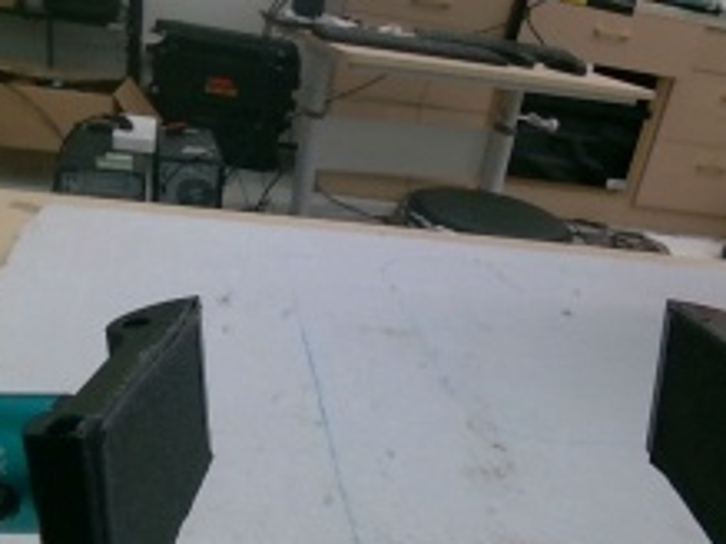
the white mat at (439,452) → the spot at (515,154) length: 9 ft
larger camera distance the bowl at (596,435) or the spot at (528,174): No bowl visible
